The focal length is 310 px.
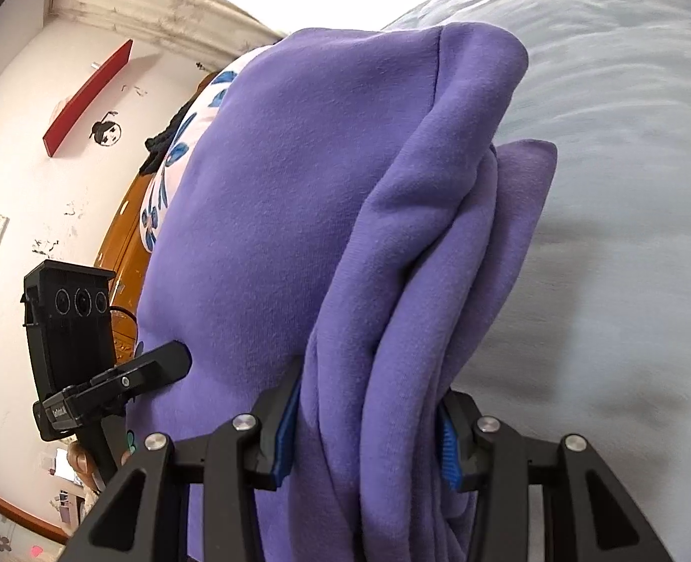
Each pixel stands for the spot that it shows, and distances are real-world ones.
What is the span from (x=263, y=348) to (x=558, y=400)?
18.9 centimetres

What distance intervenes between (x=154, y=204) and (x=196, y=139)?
34.8 cm

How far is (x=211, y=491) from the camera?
0.049 m

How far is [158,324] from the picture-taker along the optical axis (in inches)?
5.59

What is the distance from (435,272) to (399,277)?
0.034 ft

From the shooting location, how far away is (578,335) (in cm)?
16.5

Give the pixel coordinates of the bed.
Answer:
[640, 190]

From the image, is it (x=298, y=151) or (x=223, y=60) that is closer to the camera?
(x=298, y=151)

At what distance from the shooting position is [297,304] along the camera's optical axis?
107mm

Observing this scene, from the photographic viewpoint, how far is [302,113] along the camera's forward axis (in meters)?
0.120

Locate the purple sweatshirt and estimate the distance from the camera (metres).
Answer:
(289, 180), 0.116 metres

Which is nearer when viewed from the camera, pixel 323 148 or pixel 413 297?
pixel 413 297

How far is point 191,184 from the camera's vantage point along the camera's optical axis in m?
0.151

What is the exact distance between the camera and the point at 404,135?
98 mm

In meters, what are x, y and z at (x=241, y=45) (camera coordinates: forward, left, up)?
(1.086, 0.525, 1.133)

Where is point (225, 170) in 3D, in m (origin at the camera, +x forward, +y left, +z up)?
(0.134, 0.059, 0.054)

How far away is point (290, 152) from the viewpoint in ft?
0.389

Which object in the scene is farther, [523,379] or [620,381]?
[523,379]

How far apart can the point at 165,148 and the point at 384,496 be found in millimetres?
1141
